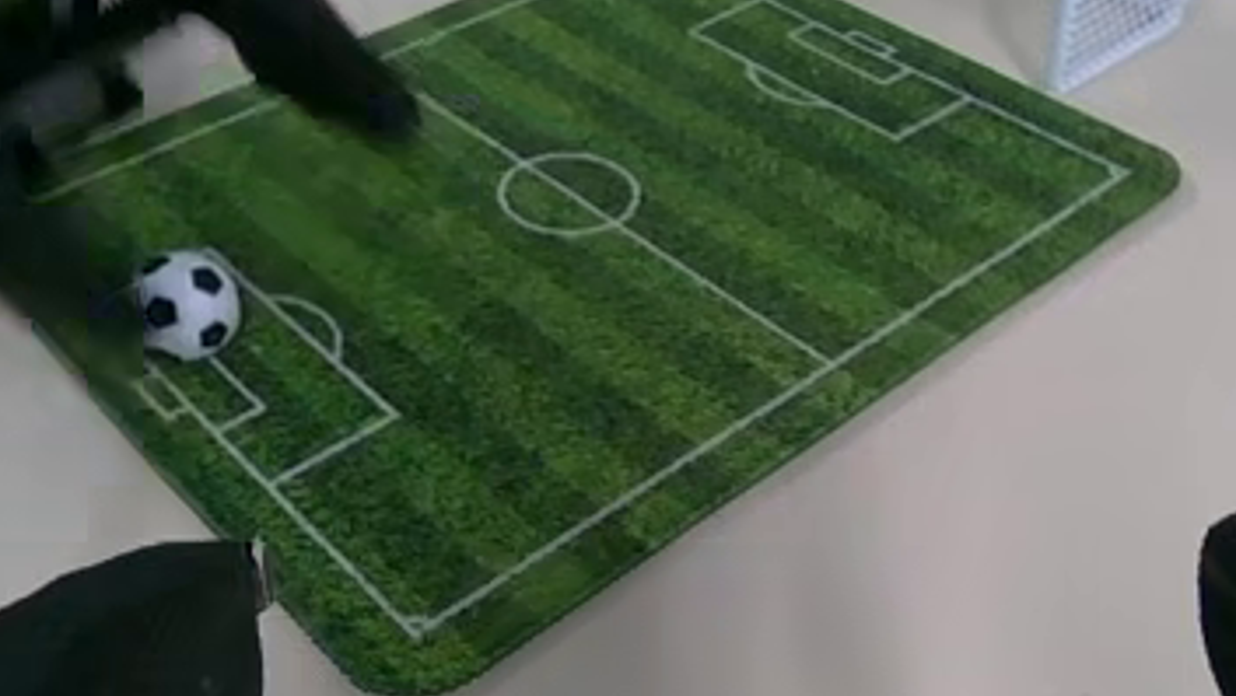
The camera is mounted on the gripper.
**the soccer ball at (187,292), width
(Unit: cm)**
Approx. 2 cm

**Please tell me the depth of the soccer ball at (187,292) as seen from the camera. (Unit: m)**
Approx. 0.29 m

